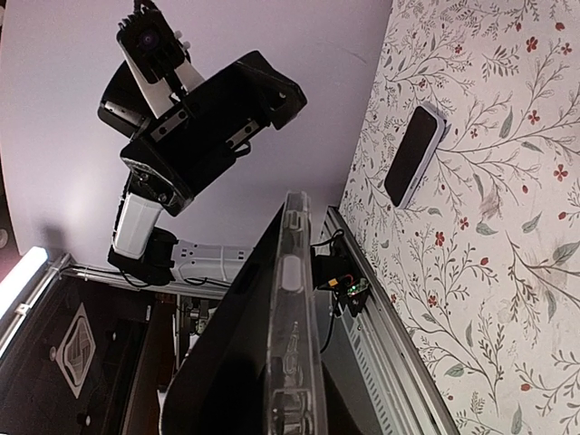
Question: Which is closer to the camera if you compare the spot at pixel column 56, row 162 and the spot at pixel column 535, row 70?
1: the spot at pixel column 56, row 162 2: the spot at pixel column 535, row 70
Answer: 2

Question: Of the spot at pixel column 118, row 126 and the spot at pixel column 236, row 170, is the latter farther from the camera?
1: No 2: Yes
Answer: 2

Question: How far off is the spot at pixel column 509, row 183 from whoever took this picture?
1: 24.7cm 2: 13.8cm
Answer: 1

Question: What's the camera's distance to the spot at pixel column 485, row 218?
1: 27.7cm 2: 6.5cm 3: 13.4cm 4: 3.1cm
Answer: 1

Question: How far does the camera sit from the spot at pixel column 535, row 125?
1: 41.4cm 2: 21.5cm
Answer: 2

